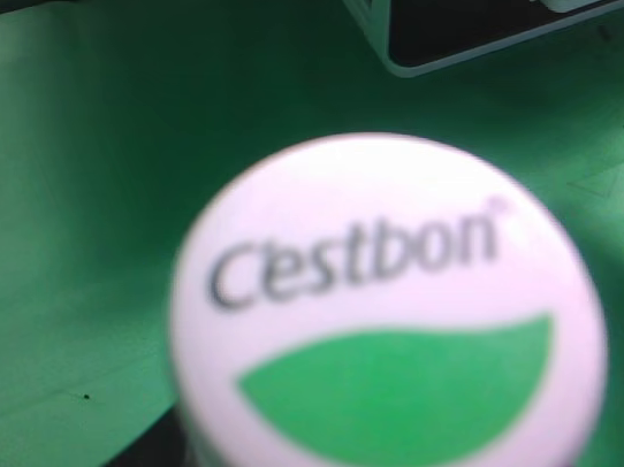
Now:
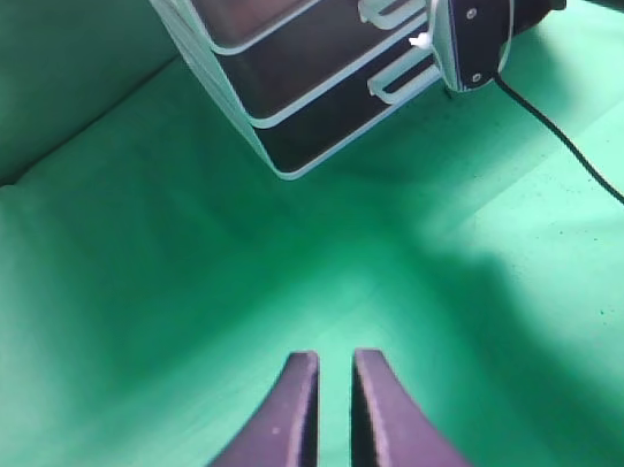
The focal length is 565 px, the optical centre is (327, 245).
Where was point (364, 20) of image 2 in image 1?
out of view
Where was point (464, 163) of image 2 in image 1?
[613, 110]
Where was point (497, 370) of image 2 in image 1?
[619, 346]
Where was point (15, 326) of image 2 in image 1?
[36, 151]
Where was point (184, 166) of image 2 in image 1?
[279, 33]
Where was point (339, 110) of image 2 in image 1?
[489, 6]
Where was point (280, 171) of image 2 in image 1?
[393, 63]
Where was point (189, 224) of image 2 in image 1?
[271, 96]
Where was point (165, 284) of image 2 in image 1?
[228, 152]
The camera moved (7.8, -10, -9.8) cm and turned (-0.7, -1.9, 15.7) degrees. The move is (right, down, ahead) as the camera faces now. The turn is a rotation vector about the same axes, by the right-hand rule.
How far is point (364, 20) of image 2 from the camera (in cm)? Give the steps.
In image 1: out of view, so can't triangulate
Depth ≈ 48.1 cm
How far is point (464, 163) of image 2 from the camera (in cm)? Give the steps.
In image 1: (613, 110)
Lens distortion: small
Corrected for the turn = (613, 110) rotated by (0.7, 1.9, -15.7) degrees = (588, 24)
Parallax in y = 24 - 163 = -139 px
Pixels from centre = 24 - 245 = -221 px
Depth = (focal length * move down - pixels from centre * move ahead) / parallax = (565 * (-10) - (-221) * (-9.8)) / (-139) = (-5650 - 2165.8) / (-139) = -7815.8 / (-139) = 56.2 cm
